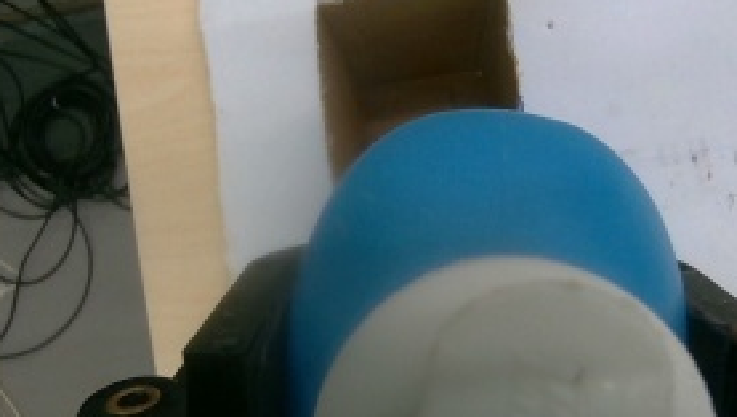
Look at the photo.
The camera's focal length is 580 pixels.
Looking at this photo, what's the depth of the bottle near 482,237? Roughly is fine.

Roughly 7 centimeters.

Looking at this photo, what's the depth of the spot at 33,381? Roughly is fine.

Roughly 122 centimeters.

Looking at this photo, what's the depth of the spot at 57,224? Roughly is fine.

Roughly 123 centimeters.

